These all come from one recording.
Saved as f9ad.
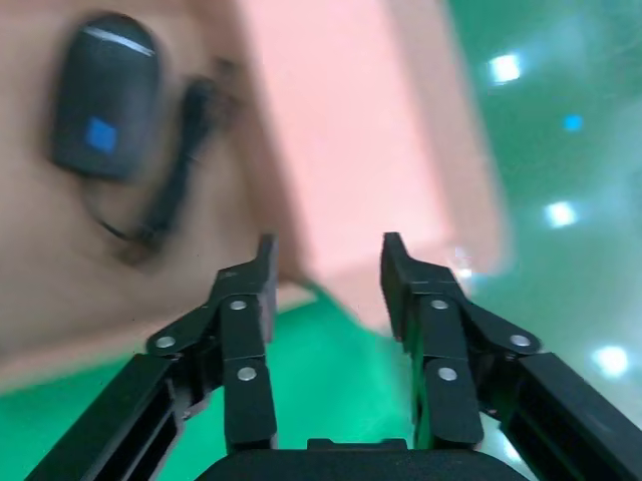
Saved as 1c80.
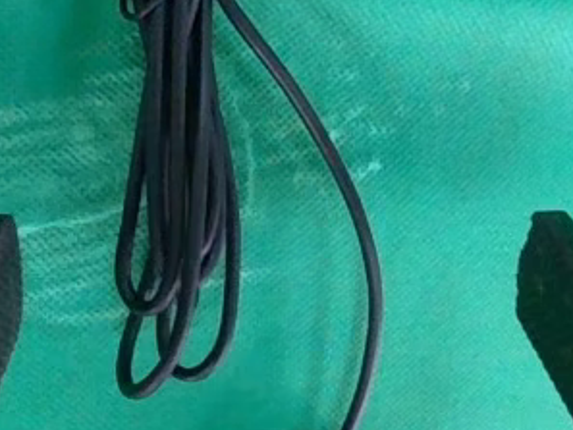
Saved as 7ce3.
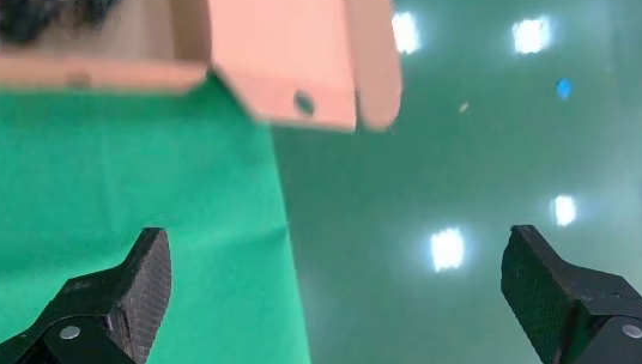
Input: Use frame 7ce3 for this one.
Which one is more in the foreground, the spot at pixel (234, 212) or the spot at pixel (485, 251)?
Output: spot at pixel (234, 212)
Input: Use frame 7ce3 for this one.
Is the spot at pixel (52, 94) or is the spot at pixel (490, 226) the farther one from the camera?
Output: spot at pixel (490, 226)
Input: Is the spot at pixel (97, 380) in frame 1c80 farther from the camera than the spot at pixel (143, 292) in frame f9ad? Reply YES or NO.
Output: NO.
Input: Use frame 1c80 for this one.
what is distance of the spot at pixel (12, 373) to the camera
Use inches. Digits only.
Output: 6.5
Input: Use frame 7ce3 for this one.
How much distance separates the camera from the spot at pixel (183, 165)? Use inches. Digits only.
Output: 17.0
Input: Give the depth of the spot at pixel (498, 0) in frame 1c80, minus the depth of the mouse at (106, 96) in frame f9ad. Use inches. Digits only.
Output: -2.3
